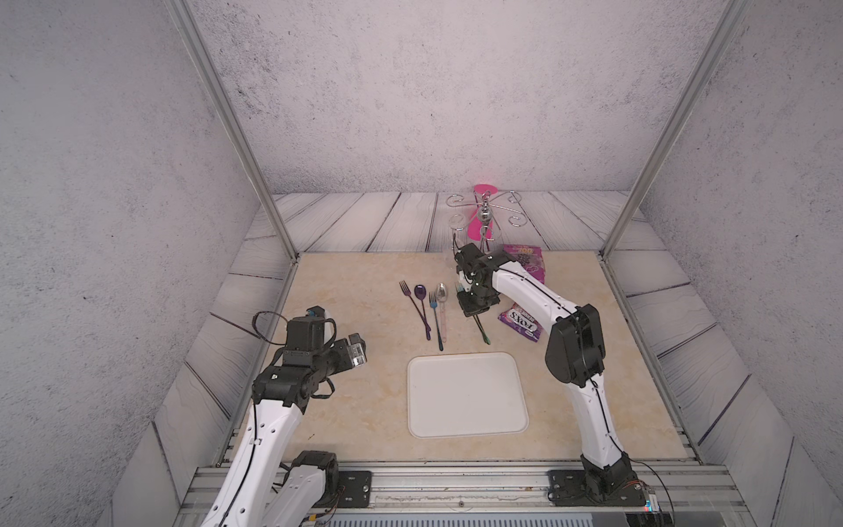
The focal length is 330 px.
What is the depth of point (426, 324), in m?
1.034
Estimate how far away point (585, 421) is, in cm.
62.8
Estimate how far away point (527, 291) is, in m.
0.640
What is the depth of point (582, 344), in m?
0.604
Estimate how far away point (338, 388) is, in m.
0.911
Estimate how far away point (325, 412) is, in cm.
86.5
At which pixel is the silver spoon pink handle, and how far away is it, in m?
(441, 292), 1.093 m
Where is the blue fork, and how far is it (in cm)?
(433, 296), 110.0 cm
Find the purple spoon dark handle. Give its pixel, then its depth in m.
(420, 290), 1.109 m
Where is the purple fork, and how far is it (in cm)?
(404, 286), 112.9 cm
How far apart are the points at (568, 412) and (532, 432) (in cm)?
11.3
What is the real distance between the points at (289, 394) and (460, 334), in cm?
59.4
